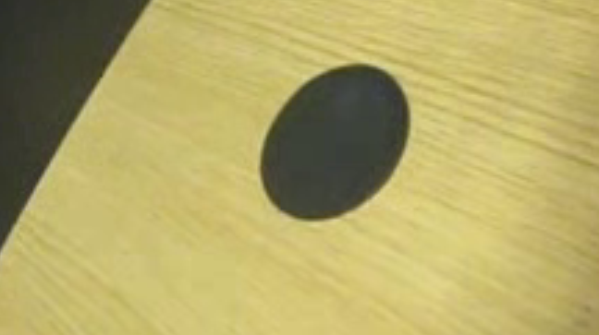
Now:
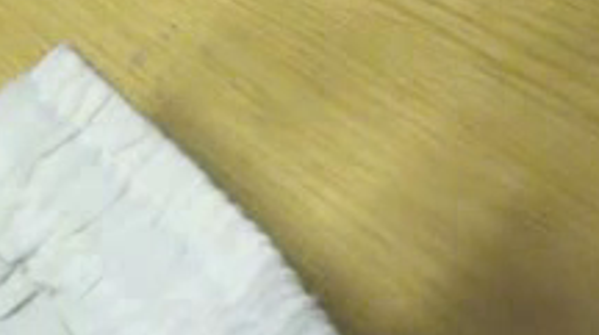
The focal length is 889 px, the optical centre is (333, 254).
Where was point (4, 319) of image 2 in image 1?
out of view
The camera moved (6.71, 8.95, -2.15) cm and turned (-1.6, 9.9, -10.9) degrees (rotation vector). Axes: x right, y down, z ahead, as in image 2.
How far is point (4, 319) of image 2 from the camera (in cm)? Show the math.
In image 1: out of view, so can't triangulate
Depth by eye ≈ 19.1 cm
